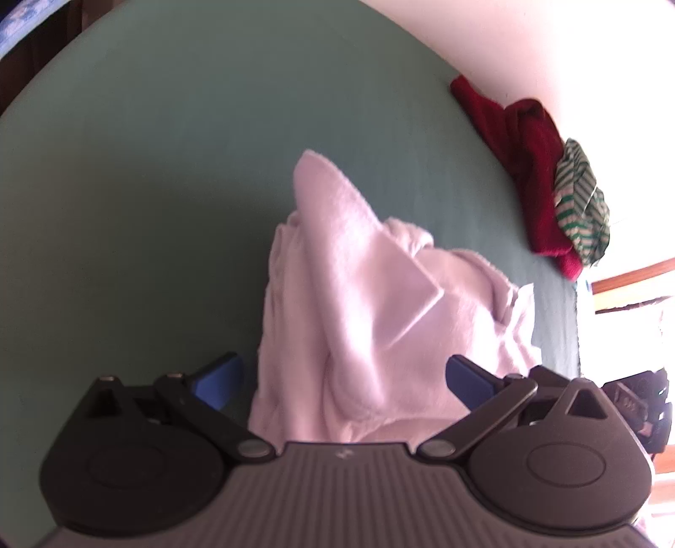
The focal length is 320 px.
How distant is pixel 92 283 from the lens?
0.392ft

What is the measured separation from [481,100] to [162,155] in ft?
1.479

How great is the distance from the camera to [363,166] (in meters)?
0.244

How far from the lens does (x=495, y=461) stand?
0.051 metres

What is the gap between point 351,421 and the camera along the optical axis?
0.151 metres

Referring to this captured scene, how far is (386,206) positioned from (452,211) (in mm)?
92

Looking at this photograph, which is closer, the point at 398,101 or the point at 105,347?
the point at 105,347

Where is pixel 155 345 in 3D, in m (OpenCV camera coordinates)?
(-0.097, 0.032, 0.133)

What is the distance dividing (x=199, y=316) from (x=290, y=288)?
5.2 cm

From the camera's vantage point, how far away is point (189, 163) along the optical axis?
6.44 inches

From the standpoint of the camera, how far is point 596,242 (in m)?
0.382

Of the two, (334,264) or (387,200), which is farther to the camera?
(387,200)

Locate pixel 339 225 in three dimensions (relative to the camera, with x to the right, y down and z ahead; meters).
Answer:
(-0.005, -0.027, 0.150)

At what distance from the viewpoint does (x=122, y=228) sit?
5.28 inches

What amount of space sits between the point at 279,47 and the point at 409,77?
7.34 inches

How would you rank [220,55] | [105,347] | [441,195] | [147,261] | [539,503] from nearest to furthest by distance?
[539,503], [105,347], [147,261], [220,55], [441,195]

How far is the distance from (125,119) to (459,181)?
12.73 inches

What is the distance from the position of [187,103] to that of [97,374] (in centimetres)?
17.8

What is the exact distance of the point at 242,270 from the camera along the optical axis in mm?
169

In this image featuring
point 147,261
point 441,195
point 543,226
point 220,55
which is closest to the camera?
point 147,261

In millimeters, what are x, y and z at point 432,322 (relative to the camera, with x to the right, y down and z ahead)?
(48, 23, 173)

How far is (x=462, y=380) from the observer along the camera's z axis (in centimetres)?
12.0

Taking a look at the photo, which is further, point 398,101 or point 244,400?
point 398,101
